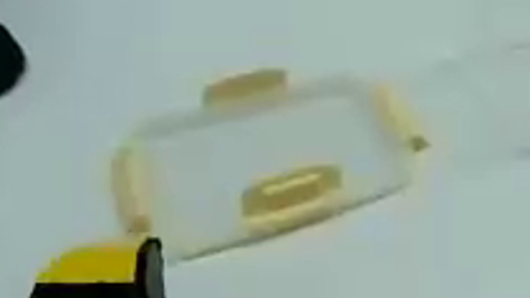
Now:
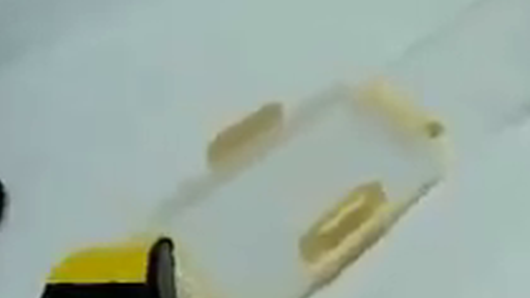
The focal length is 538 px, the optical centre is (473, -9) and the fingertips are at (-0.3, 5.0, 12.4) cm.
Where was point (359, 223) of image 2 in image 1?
[307, 198]
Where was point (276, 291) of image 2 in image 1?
[210, 229]
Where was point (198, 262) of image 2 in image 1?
[153, 181]
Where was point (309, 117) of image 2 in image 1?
[310, 95]
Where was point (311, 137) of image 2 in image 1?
[303, 113]
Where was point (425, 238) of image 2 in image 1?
[378, 233]
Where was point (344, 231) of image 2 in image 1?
[289, 199]
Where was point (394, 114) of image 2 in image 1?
[390, 119]
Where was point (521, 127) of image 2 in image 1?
[514, 166]
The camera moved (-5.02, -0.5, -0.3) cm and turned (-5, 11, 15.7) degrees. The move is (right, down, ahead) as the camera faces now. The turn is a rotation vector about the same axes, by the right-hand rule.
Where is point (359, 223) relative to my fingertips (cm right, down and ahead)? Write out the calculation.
Same point in image 1: (307, 198)
Lens distortion: large, but it mostly cancels out here
With the camera's turn undone = (307, 198) rotated by (5, -11, -15.7) degrees = (255, 211)
Shift in x = 255 - 359 = -104 px
Pixels from centre = 255 - 473 = -218 px
Depth = (focal length · move right - pixels from centre · move ahead) / shift = (538 · (-5.02) - (-218) · (-0.3)) / (-104) = (-2700.76 - 65.4) / (-104) = -2766.16 / (-104) = 26.6 cm
Right of the camera ≈ -6.2 cm
Down from the camera ≈ 12.5 cm
Offset = (right, down, depth) - fingertips = (-6.2, 12.5, 26.6) - (-0.3, 5.0, 12.4) = (-5.9, 7.5, 14.2) cm
Is that point where the fingertips would close? no
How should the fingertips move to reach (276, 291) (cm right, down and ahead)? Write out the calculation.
Same point in image 1: (210, 229)
Lens distortion: large, but it mostly cancels out here
With the camera's turn undone = (210, 229) rotated by (5, -11, -15.7) degrees = (161, 277)
Shift in x = 161 - 276 = -115 px
Pixels from centre = 161 - 473 = -312 px
Depth = (focal length · move right - pixels from centre · move ahead) / shift = (538 · (-5.02) - (-312) · (-0.3)) / (-115) = (-2700.76 - 93.6) / (-115) = -2794.36 / (-115) = 24.3 cm
Right of the camera ≈ -10.7 cm
Down from the camera ≈ 16.2 cm
Offset = (right, down, depth) - fingertips = (-10.7, 16.2, 24.3) - (-0.3, 5.0, 12.4) = (-10.4, 11.2, 11.9) cm
Is that point where the fingertips would close? no
